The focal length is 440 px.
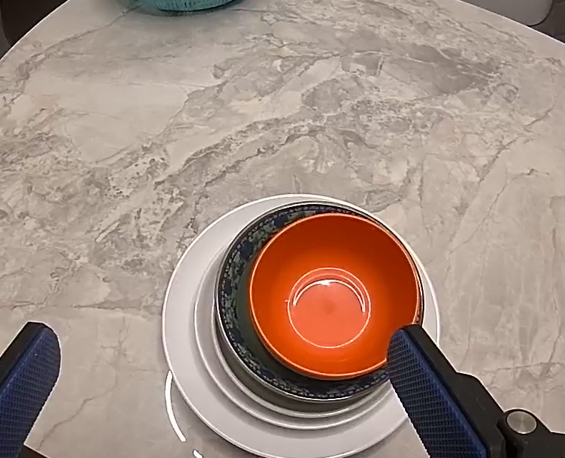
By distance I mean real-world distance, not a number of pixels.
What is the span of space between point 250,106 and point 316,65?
0.112 meters

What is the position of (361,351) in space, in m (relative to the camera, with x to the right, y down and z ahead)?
(0.056, 0.083, 0.292)

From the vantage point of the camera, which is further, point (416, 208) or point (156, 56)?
point (156, 56)

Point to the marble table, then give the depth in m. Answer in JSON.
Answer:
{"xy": [236, 93], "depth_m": 0.478}

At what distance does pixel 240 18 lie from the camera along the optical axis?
55.3 cm

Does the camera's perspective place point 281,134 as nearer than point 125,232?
No

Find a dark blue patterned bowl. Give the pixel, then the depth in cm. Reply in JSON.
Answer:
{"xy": [236, 292], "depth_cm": 29.3}

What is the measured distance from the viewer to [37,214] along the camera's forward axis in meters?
0.380

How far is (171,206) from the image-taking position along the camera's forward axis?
39.9cm

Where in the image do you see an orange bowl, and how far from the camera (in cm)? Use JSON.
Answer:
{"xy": [333, 297], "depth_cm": 31.8}

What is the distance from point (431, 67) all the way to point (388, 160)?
18.8 centimetres

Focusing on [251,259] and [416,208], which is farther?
[416,208]

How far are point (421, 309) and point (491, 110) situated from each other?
0.346 m

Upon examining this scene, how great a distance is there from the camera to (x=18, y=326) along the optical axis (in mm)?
327

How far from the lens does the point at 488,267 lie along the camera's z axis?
40.1 centimetres

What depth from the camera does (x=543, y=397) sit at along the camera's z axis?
1.121 ft

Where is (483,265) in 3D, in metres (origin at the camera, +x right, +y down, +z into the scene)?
(0.198, 0.037, 0.402)

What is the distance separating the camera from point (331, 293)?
1.045ft

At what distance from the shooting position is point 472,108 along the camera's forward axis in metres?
0.508

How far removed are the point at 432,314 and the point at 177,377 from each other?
209mm
